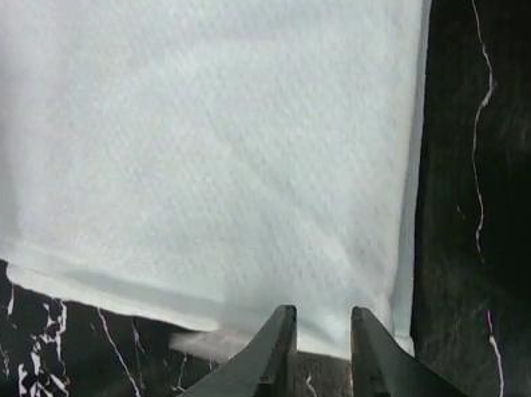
how far is the hand from the white towel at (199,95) at the finger tips
(A) 26.2 centimetres
(B) 12.3 centimetres
B
